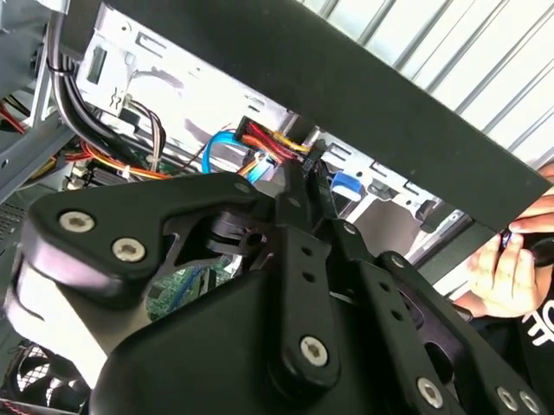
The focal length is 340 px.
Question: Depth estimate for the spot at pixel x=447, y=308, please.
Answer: Roughly 10.6cm

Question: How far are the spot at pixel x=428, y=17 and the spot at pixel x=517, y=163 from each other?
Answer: Roughly 17.6cm

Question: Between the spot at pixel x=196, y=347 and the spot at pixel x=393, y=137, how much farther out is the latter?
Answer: Roughly 8.9cm

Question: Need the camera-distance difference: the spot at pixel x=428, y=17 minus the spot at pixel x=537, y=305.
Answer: Roughly -12.7cm

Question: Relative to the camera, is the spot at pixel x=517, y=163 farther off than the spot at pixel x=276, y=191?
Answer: Yep

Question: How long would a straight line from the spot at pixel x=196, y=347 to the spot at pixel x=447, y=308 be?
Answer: Roughly 8.1cm

